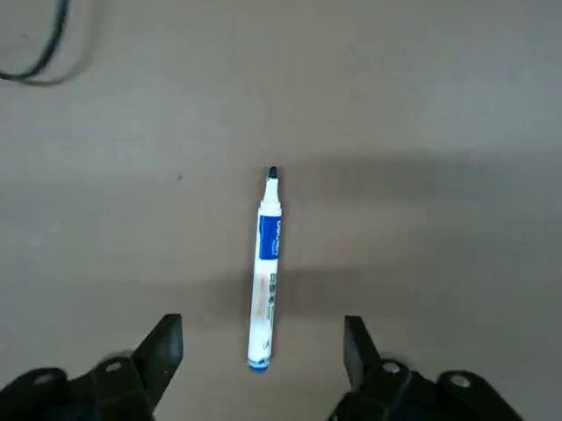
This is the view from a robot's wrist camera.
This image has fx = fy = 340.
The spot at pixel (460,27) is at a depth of 203 mm.
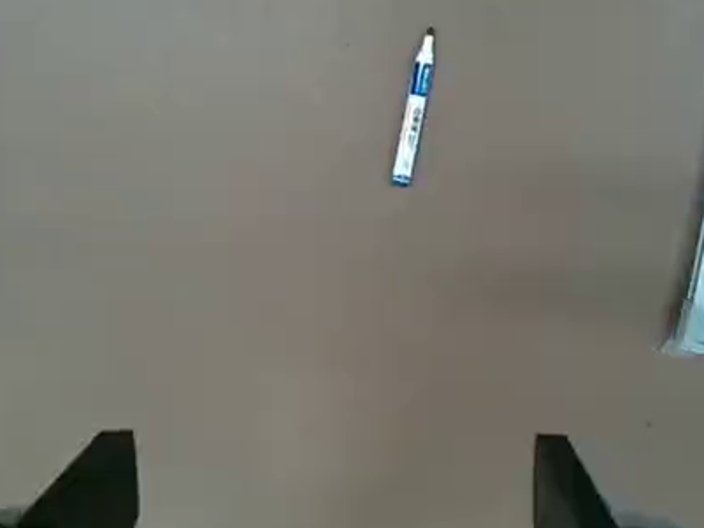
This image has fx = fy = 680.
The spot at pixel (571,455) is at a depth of 127 mm.
